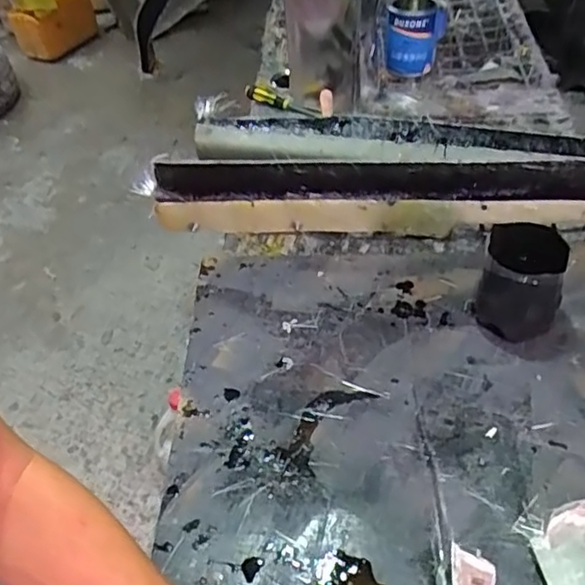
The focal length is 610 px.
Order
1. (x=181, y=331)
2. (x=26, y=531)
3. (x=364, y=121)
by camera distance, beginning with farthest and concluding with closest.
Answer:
(x=181, y=331) > (x=364, y=121) > (x=26, y=531)

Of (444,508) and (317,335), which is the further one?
(317,335)

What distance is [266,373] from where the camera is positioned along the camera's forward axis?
0.78m

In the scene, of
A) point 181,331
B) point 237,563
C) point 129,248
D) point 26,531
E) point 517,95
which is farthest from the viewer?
point 129,248

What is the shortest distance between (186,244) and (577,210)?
54.82 inches

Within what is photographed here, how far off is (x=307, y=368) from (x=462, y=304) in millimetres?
239

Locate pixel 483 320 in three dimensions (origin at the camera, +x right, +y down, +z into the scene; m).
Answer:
(0.255, 0.037, 0.819)

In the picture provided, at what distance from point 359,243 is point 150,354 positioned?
3.237 feet

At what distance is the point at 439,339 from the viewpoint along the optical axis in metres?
0.81

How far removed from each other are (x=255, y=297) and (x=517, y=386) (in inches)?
14.32

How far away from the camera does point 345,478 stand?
0.67 meters

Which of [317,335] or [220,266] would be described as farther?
[220,266]

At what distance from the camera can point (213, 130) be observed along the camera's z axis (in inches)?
40.95

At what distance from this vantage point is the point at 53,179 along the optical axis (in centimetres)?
244.1

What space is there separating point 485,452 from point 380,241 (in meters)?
0.40

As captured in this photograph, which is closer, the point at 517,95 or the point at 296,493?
the point at 296,493

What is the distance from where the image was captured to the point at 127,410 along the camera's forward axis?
1656 mm

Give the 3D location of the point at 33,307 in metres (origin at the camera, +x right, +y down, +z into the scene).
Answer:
(-0.820, 0.049, 1.940)

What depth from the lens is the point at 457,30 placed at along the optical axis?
1.47 metres

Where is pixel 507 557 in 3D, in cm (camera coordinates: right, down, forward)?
(21.0, 25.8, 59.8)

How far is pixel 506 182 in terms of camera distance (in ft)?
2.96

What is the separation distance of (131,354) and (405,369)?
117.4cm

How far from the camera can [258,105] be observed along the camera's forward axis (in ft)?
4.19
